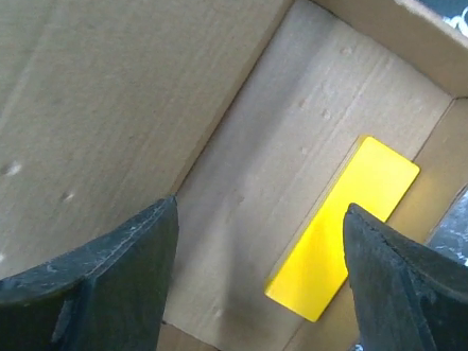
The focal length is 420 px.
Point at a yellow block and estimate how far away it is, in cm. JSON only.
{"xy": [378, 176], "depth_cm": 18.3}
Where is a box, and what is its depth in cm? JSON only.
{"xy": [102, 31], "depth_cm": 9.7}
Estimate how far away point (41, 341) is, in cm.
6.1
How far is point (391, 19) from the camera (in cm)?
15.6
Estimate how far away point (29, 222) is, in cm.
11.1
